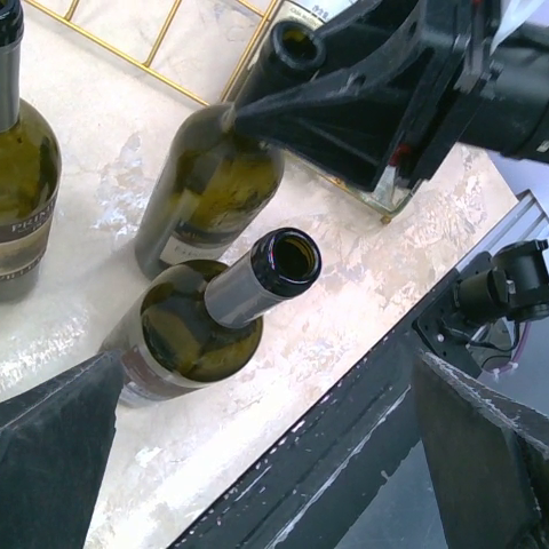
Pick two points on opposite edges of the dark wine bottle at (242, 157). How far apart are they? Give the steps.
Actual size ≈ 6.7 cm
Edge pixels: (178, 131), (281, 173)
Apparent size = sqrt((281 - 178)^2 + (173 - 131)^2) = 111 px
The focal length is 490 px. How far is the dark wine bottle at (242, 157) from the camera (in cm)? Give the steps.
Distance from the camera = focal length * actual size / apparent size = 490 * 6.7 / 111 = 29.6 cm
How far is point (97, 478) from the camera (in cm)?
12.7
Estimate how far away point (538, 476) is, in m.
0.075
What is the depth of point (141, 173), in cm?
50.0
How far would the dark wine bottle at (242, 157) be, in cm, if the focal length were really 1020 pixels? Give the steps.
Distance from the camera = focal length * actual size / apparent size = 1020 * 6.7 / 111 = 61.6 cm
